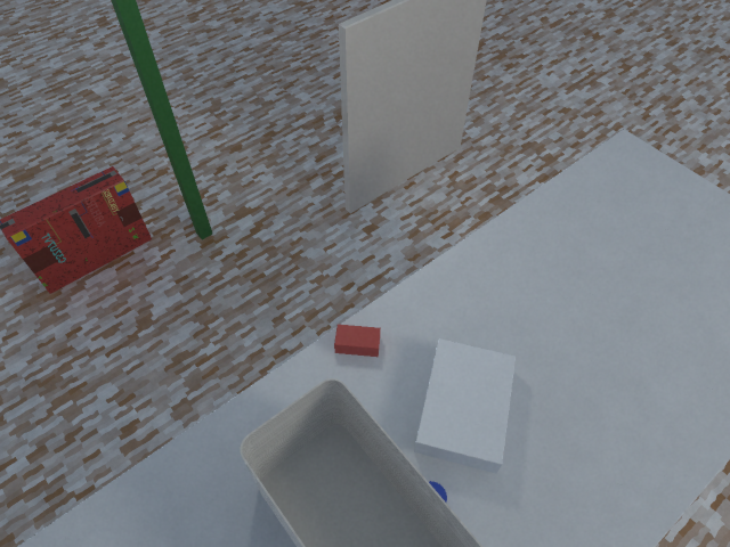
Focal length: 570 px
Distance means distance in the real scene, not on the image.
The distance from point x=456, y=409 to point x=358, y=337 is 7.9 inches.
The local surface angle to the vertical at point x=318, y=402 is 0 degrees.
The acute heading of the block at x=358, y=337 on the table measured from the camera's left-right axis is 6 degrees.
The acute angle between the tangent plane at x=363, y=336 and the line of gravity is 90 degrees.
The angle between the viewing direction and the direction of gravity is 36 degrees.
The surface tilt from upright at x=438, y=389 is 90 degrees.
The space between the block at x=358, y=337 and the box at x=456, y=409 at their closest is 3.6 inches.
